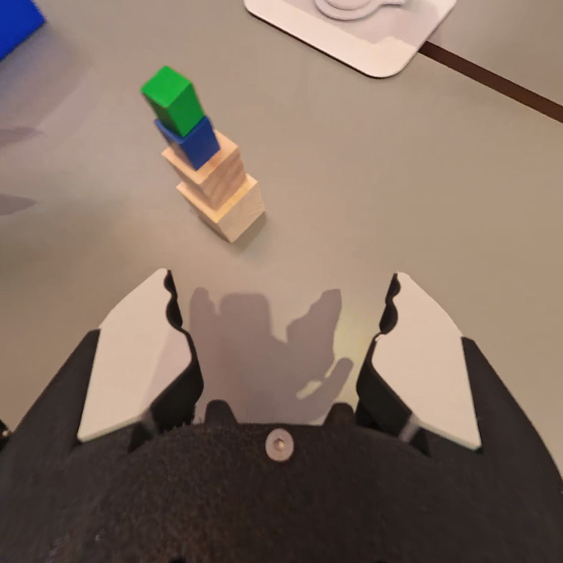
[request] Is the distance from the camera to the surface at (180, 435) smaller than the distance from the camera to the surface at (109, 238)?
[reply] yes
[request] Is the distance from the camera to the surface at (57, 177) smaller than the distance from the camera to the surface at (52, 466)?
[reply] no
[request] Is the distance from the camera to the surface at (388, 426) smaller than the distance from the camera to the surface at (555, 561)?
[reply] no
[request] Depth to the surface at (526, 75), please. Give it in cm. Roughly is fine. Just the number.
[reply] 26
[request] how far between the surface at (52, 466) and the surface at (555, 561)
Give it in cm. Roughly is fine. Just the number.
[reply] 9
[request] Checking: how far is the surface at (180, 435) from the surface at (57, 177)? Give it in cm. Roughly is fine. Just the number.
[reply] 36
